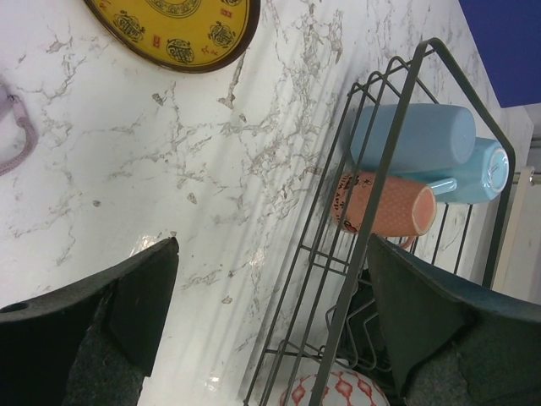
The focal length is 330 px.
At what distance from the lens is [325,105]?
37.3 centimetres

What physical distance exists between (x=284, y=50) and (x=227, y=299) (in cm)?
25.2

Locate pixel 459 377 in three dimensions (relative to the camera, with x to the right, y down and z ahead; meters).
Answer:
(0.042, 0.040, 0.075)

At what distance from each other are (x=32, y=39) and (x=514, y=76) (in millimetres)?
719

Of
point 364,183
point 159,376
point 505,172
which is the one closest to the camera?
point 159,376

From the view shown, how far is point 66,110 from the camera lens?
8.92 inches

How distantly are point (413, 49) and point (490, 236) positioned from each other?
43.7 cm

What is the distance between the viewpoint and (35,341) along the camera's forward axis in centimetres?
6.2

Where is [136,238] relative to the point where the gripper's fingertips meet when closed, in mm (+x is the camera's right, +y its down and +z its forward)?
(-108, 8, 112)

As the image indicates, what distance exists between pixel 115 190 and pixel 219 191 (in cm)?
8.7

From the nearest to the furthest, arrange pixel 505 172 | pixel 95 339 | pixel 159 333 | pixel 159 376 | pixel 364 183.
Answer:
pixel 95 339 → pixel 159 333 → pixel 159 376 → pixel 364 183 → pixel 505 172

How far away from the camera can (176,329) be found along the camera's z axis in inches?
11.27

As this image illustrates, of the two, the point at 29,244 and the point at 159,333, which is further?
the point at 29,244

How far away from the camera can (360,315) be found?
373 mm

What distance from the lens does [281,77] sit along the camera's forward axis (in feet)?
1.09

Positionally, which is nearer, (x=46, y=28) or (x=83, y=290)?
(x=83, y=290)

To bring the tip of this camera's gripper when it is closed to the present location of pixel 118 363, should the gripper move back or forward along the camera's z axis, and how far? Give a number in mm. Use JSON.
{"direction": "back", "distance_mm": 56}

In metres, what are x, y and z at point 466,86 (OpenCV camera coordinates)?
(0.193, -0.119, 0.332)

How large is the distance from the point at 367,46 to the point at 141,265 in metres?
0.40

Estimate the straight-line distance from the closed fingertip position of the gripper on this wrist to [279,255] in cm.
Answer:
20.2

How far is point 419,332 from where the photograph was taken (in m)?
0.10

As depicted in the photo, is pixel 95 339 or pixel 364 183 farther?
pixel 364 183

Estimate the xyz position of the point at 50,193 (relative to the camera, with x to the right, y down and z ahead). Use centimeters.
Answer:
(-15.4, -0.8, 22.4)

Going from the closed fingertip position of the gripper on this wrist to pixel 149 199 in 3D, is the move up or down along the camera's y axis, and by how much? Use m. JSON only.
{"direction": "up", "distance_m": 0.023}

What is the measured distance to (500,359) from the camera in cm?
6.1

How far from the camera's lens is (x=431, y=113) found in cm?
30.5

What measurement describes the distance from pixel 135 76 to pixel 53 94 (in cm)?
5.7
